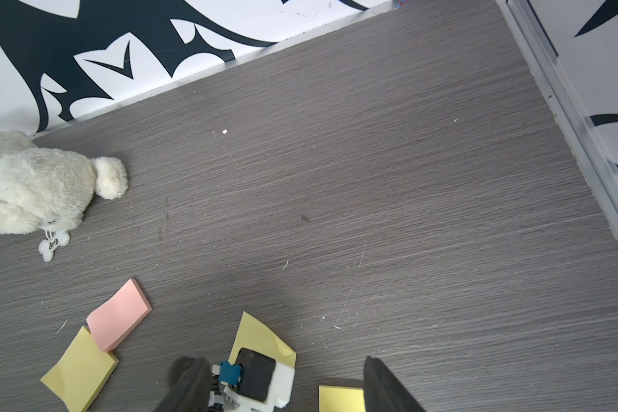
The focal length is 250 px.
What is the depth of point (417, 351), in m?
0.260
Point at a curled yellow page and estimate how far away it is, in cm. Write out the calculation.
Position in the image: (258, 336)
Edges: (235, 336), (295, 355)
Span in pixels = √((295 - 235)² + (355 - 336)²) = 63 px
Actual span ≈ 7.4 cm
Distance = focal length × actual span / span in pixels = 250 × 7.4 / 63 = 29.4 cm
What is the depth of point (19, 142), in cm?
38.7
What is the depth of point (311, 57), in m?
0.383
